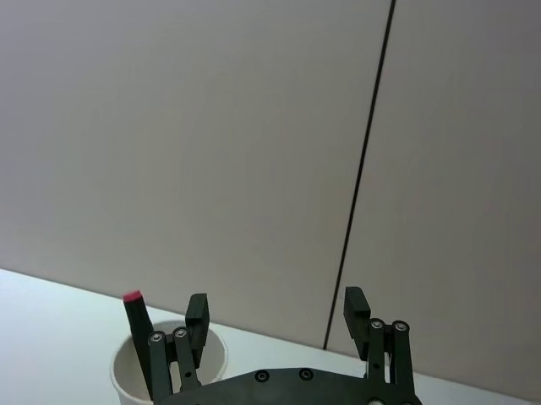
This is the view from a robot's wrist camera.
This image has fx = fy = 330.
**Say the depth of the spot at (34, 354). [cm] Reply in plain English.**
The distance between the lens and the spot at (34, 354) is 39 cm.

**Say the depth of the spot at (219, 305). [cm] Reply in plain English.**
The distance between the lens and the spot at (219, 305) is 45 cm.

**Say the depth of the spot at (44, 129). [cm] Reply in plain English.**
The distance between the lens and the spot at (44, 129) is 43 cm.

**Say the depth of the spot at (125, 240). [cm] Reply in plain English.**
The distance between the lens and the spot at (125, 240) is 46 cm.

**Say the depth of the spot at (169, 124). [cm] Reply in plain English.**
The distance between the lens and the spot at (169, 124) is 39 cm.

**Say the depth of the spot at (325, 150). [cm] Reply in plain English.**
The distance between the lens and the spot at (325, 150) is 36 cm.

